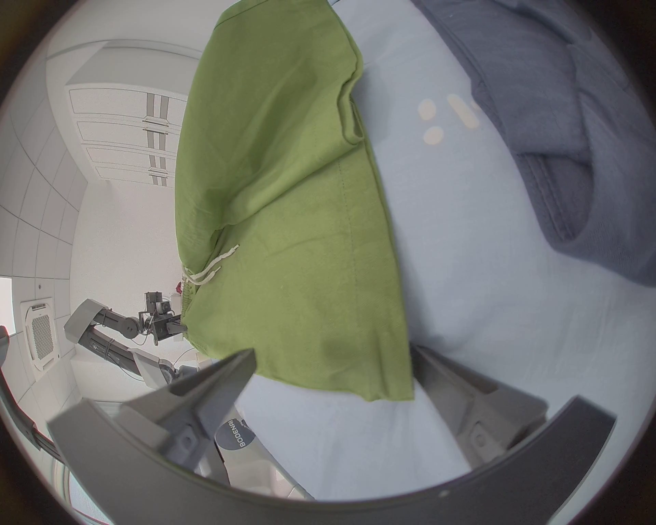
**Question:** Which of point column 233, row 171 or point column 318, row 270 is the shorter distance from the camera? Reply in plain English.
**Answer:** Point column 318, row 270 is in front.

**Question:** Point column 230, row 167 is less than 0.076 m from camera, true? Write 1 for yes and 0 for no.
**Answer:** 0

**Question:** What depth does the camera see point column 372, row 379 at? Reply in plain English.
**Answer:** Depth: 0.079 m.

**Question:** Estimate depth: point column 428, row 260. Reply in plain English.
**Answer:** It's roughly 0.067 m from the lens.

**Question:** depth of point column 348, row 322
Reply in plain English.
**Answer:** The depth is 0.094 m.

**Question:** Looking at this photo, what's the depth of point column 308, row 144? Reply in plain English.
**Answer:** Roughly 0.109 m.

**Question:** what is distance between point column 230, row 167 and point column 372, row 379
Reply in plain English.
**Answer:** 0.222 m

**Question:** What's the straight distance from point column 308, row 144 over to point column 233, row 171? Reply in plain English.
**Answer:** Straight line: 0.109 m.

